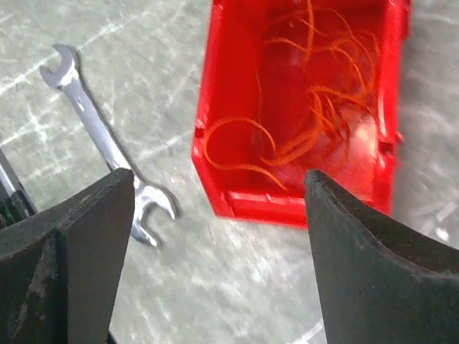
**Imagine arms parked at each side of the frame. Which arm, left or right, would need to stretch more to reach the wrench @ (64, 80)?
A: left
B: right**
B

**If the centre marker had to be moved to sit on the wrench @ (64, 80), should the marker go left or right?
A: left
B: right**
A

